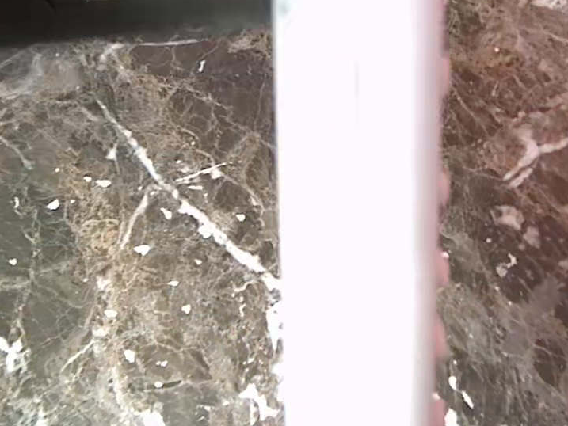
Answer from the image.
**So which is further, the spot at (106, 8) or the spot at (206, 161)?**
spot at (206, 161)

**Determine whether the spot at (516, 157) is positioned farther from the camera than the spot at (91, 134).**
no

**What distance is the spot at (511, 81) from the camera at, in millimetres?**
302

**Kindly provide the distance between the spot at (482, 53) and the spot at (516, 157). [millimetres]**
75

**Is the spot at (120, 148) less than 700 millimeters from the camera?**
yes

